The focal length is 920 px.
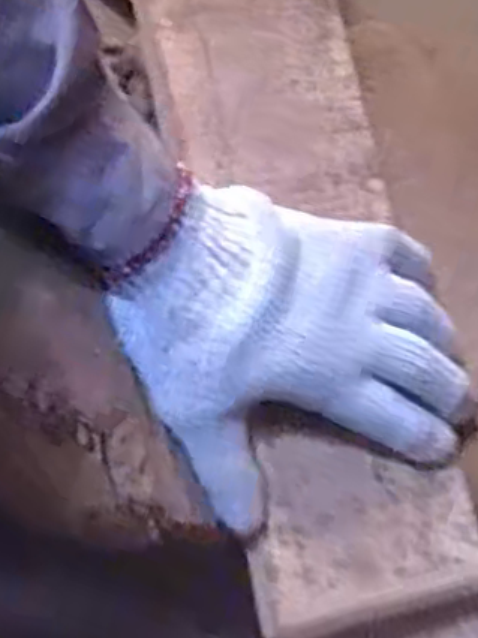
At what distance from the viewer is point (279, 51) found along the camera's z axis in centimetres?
49.5

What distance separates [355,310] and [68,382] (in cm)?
13.7

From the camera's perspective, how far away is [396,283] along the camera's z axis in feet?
1.513

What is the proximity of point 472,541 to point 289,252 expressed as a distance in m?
0.165

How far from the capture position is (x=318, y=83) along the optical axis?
0.498 m

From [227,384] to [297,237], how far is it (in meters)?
0.077

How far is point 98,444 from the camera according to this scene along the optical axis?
1.366 ft

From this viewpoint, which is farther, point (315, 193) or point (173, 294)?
point (315, 193)

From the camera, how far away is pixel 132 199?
384 mm

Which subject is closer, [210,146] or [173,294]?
[173,294]

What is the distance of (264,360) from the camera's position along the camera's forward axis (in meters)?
0.426

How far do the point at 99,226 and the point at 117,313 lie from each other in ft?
0.170

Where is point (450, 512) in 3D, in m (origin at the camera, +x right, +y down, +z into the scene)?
(0.102, 0.090, 0.474)

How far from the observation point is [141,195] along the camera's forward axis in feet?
1.263

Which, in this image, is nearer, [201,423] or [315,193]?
[201,423]

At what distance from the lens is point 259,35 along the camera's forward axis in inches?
19.42

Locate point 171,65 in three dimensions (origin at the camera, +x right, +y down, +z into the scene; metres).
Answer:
(-0.036, -0.136, 0.478)

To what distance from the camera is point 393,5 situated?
1126mm

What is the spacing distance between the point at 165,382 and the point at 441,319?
0.143m

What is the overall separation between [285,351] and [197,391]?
44 millimetres

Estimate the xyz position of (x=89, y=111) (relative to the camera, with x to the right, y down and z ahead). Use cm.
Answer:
(-6.1, -8.4, 36.6)
